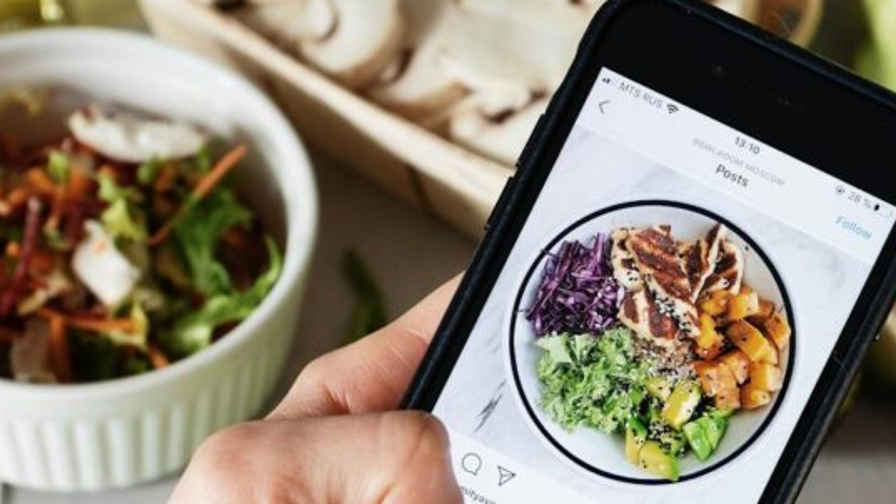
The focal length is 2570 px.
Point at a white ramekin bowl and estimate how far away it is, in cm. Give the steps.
Location: (89, 408)
Opposite edges: (32, 32), (117, 484)
Span in pixels = √((117 - 32)² + (484 - 32)²) = 460 px
Physical span ≈ 9.8 cm
Depth = focal length × physical span / span in pixels = 2570 × 9.8 / 460 = 54.8 cm
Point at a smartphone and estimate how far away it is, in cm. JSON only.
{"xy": [641, 391], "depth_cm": 45.9}
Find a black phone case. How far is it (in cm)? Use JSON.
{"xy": [831, 376], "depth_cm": 46.1}
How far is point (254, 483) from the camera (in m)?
0.434
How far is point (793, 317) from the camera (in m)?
0.461
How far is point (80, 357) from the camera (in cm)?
55.2
